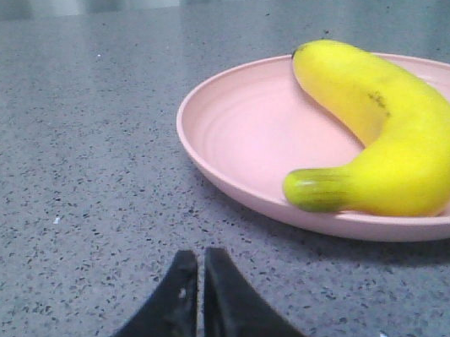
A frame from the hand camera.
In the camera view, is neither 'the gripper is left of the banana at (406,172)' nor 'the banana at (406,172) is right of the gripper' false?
Yes
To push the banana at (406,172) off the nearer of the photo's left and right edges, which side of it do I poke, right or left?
Left
